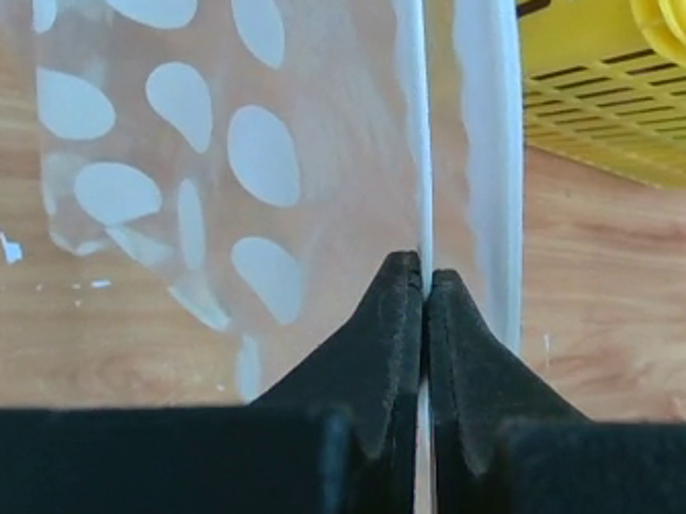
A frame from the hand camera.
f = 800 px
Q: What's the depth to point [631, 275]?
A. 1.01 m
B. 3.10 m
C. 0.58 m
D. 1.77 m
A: C.
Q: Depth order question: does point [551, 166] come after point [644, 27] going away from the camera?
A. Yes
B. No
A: A.
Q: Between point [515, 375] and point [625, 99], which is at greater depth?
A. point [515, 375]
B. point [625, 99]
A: B.
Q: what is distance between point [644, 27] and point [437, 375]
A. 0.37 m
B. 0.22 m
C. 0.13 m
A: B.
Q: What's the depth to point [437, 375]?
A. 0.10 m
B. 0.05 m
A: A.
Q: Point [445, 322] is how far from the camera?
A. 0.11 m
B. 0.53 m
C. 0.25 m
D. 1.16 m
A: A.
